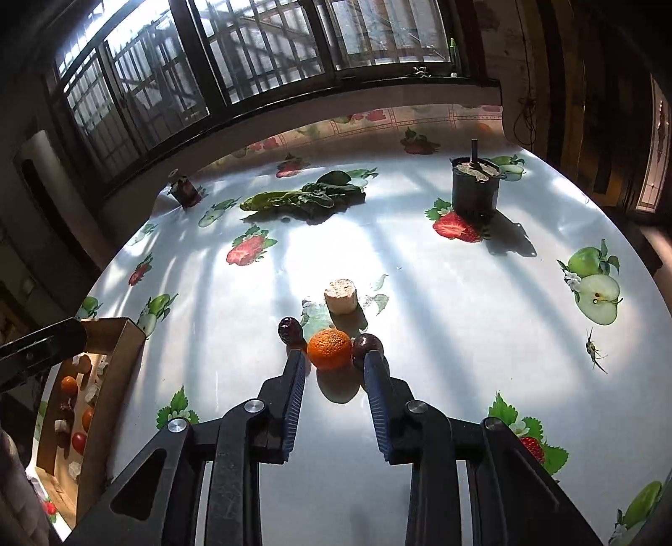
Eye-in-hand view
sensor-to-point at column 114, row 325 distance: 26.1 cm.
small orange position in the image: column 329, row 348
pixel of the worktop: column 441, row 303
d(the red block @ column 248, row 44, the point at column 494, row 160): No red block visible.
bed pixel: Not found.
